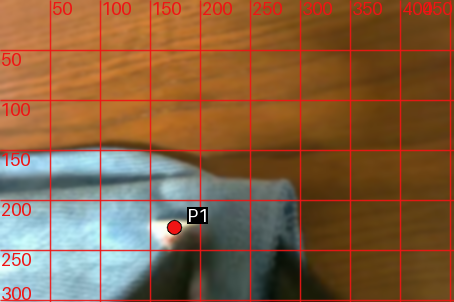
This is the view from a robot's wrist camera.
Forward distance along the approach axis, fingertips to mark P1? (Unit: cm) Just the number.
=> 1.4
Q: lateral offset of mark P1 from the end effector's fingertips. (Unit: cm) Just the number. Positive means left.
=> +1.9
